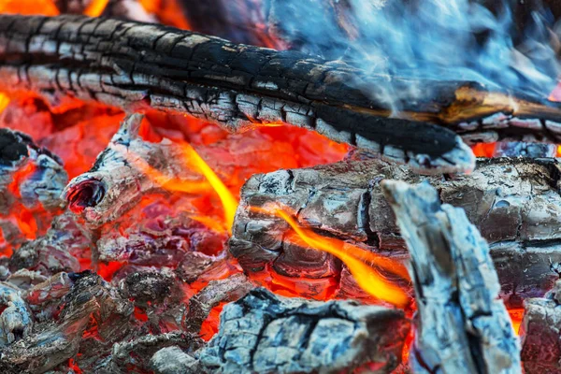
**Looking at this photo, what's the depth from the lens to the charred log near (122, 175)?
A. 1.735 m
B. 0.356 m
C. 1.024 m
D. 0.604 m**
D

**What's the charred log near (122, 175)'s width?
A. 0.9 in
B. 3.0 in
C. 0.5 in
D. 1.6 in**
D

